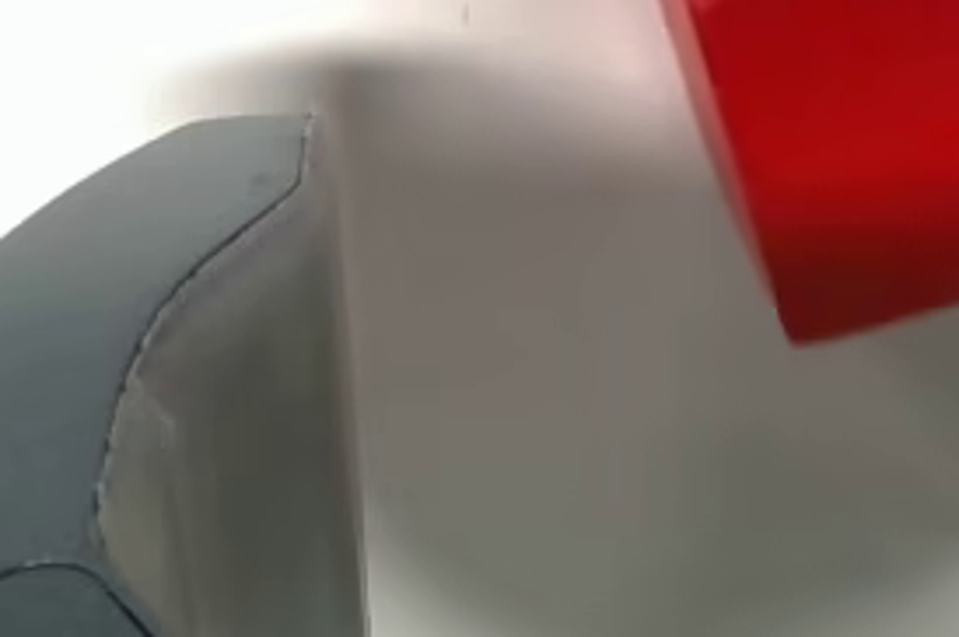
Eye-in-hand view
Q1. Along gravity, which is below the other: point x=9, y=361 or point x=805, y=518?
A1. point x=805, y=518

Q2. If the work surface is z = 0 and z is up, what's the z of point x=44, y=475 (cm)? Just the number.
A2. 9.1

